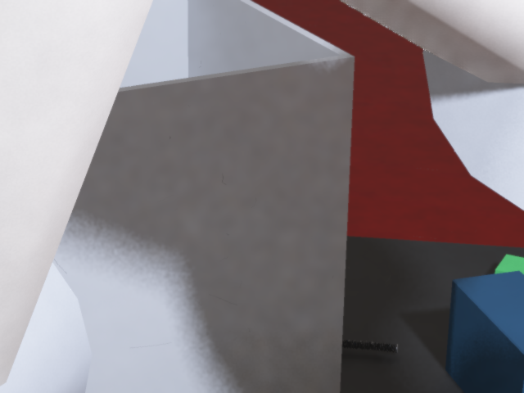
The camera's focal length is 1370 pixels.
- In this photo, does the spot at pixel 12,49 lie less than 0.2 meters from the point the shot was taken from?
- No.
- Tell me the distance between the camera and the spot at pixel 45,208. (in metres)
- 0.432 meters.
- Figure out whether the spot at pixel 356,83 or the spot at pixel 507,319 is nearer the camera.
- The spot at pixel 507,319.
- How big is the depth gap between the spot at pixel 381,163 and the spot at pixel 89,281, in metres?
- 2.413 meters.
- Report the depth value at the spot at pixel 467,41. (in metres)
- 0.441 meters.
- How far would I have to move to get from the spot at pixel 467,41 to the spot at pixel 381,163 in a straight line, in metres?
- 2.653 meters.
